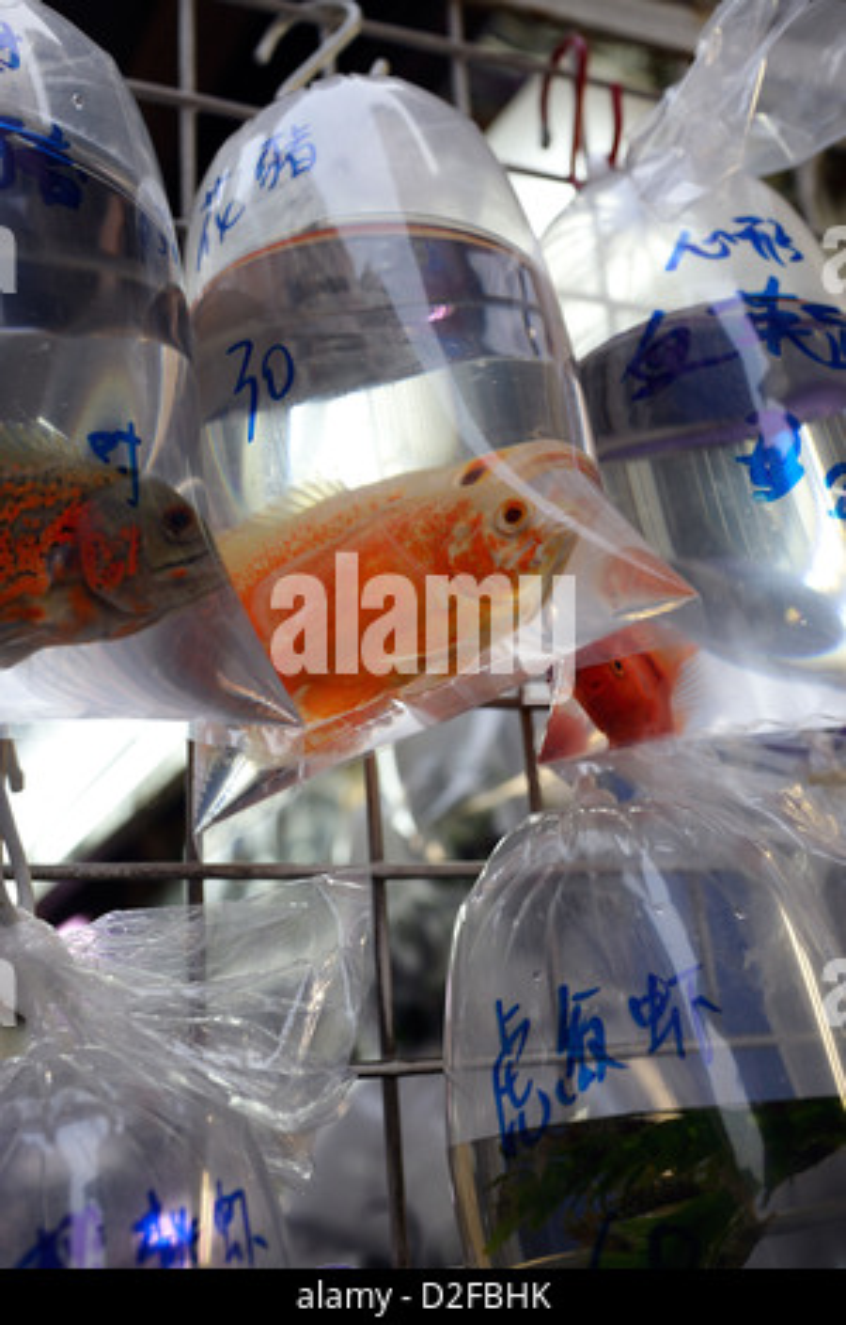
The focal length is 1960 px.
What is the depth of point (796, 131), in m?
0.877
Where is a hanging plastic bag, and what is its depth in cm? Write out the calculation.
Pixel: (390, 427)
Edge pixels: (351, 77), (418, 725)
Span in the image = √((418 − 351)² + (725 − 77)²) = 651 px
Physical span ≈ 23.8 cm
Distance = focal length × physical span ÷ span in the image = 1960 × 23.8 ÷ 651 = 71.7 cm
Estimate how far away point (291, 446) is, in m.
0.705
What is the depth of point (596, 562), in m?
0.715
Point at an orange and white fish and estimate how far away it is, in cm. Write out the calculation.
Pixel: (427, 553)
Edge pixels: (252, 615), (618, 520)
Span in the image = √((618 − 252)² + (615 − 520)²) = 378 px
Physical span ≈ 13.6 cm
Distance = focal length × physical span ÷ span in the image = 1960 × 13.6 ÷ 378 = 70.5 cm
